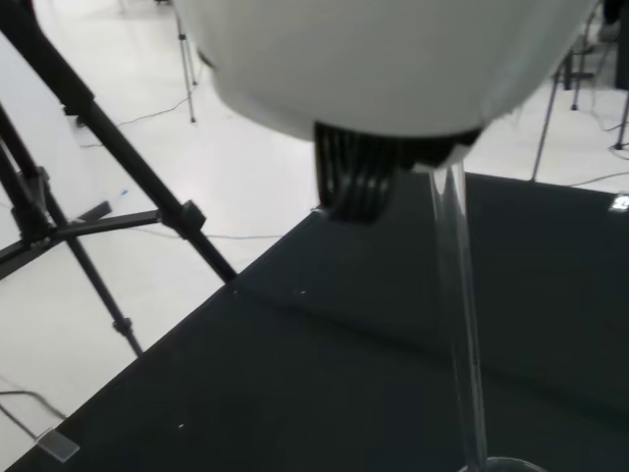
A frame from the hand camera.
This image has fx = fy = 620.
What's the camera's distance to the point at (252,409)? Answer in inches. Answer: 21.4 inches
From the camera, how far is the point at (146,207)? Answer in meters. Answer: 2.459 meters
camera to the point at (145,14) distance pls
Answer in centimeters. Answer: 524.5 centimeters
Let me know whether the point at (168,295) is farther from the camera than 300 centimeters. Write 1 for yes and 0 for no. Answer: 0
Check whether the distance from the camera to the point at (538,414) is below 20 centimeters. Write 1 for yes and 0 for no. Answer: 0
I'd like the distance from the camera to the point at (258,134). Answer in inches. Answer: 114.3 inches
